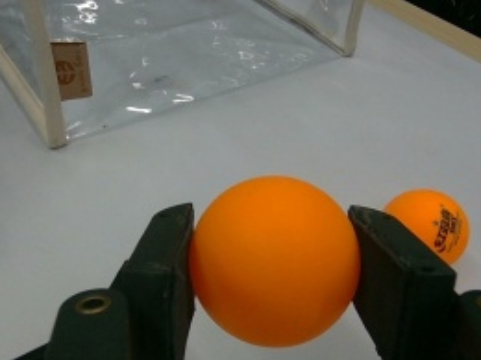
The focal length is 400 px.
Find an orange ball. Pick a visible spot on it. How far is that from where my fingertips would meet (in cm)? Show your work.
Where the fingertips would meet: pixel (269, 236), depth: about 11.2 cm
Orange ball: pixel (428, 211), depth: about 17.5 cm
Ahead = object depth - fingertip depth = 17.5 - 11.2 = 6.3 cm
Right of the fingertips: about 7.4 cm
Down from the fingertips: about -0.7 cm
Total distance = sqrt(ahead^2 + right^2 + down^2) = sqrt(6.3^2 + 7.4^2 + (-0.7)^2) = 9.7 cm
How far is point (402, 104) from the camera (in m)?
0.293
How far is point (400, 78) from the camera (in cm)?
31.8
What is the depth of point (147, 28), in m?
0.338
